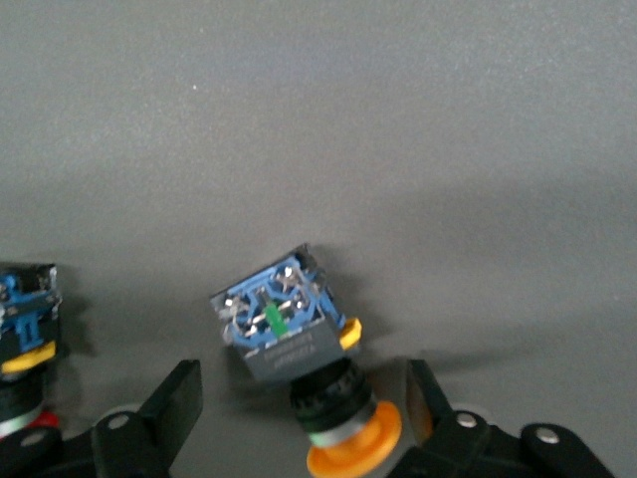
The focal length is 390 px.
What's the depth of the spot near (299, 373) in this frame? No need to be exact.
about 13cm
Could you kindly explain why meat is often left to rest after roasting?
Resting helps the meat keep its juices when it is sliced.
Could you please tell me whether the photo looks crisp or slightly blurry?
Slightly blurry
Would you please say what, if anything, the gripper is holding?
It isn't holding anything
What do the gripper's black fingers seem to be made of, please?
They seem to be made of black plastic or coated metal, with metal screws.
